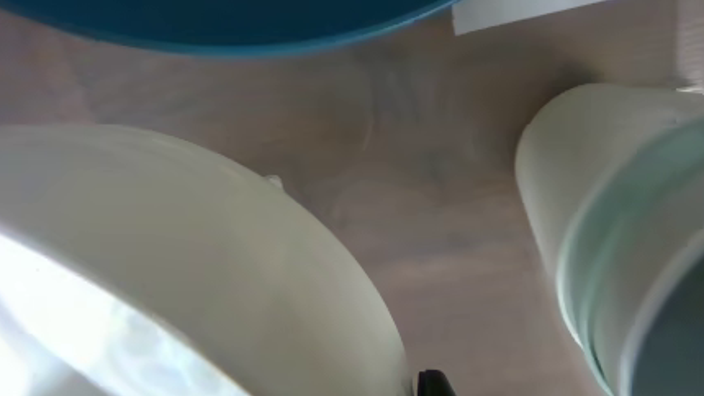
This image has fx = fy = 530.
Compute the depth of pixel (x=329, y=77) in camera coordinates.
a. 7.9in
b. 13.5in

a.

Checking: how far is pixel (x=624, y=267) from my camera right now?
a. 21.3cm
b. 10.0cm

b.

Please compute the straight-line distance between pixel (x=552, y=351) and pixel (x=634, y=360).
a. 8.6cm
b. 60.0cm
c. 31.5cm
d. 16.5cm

d.

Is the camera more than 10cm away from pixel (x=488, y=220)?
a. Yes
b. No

a.

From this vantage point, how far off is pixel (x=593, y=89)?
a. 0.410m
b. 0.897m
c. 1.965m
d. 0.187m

d.

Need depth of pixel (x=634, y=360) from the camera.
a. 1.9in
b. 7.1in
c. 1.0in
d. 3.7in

d.

